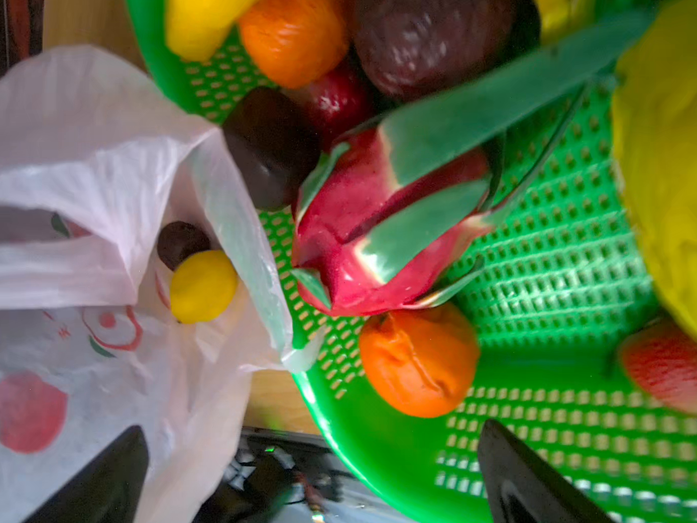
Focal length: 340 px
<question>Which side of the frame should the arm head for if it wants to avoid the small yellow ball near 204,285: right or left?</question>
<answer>right</answer>
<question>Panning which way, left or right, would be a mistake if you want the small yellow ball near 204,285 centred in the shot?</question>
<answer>right</answer>
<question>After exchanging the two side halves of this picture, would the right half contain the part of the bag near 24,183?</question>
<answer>yes</answer>
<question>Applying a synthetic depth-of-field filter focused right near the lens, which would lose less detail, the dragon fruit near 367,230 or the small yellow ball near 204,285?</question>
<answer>the dragon fruit</answer>
